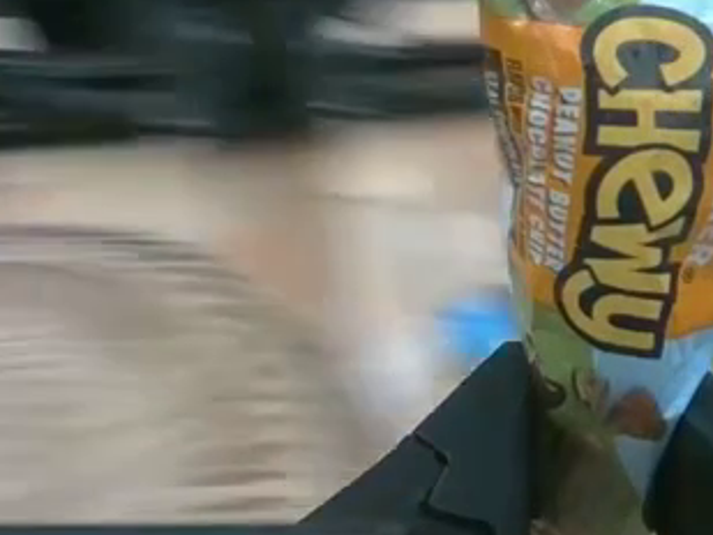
Let me know the depth of point (63,208). Report lengths in cm. No need to be exact.
50 centimeters
Which sits further from the lens, point (601,423) or point (308,436)?
Point (308,436)
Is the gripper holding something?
Yes, it is
Find the distance between the orange-and-pale-blue wrapped Chewy granola bar seen at (679,146) and the camera. Report lengths in cm. No need to be exact.
6 centimeters
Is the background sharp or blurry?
Blurry
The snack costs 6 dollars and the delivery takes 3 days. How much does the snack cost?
6 dollars
distance camera point (61,312)
Report lengths in cm. No need to be exact.
43 centimeters
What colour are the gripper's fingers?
Black
